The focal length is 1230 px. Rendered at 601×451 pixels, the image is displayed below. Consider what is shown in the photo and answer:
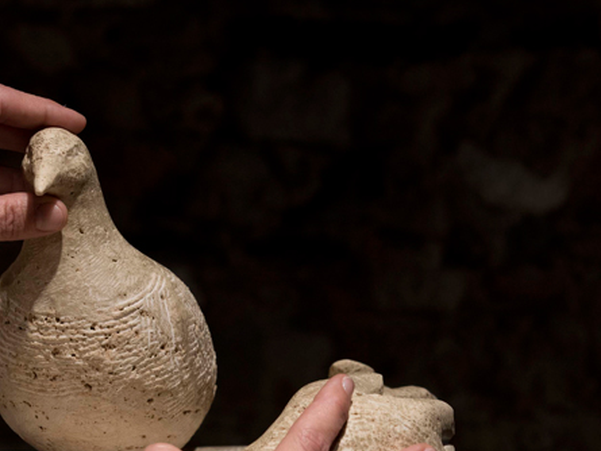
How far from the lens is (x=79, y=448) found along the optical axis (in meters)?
1.02

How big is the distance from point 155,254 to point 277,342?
0.27 m

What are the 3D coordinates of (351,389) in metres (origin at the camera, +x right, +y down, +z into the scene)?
(0.04, 0.12, 0.92)

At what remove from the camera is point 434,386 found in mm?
2221

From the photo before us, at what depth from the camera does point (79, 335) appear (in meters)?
0.95

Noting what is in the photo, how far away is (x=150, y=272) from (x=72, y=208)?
0.26 ft

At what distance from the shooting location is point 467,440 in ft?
7.30

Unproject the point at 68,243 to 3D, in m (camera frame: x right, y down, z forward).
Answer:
(-0.18, 0.01, 0.96)

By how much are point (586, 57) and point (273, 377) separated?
2.66 feet

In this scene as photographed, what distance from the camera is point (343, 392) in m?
0.90

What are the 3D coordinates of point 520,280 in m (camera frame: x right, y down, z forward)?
(0.40, 0.10, 2.23)

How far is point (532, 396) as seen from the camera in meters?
2.21

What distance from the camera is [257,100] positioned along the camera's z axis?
7.45 feet

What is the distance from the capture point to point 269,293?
226 cm

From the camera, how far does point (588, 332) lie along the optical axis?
2.22 m
